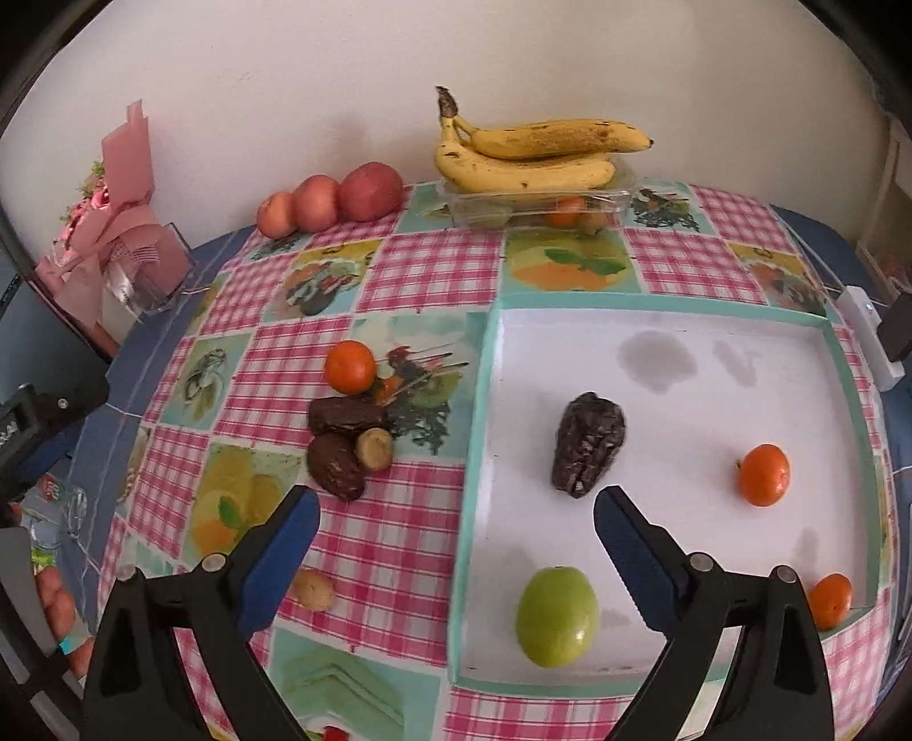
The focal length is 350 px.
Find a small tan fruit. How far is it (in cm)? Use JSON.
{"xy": [375, 443], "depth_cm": 21.0}
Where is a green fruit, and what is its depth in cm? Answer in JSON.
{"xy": [558, 606], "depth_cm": 12.9}
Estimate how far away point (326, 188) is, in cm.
37.2
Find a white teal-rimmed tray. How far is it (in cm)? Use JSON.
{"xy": [707, 379], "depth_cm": 19.6}
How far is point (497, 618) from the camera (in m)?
0.159
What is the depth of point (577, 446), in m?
0.172
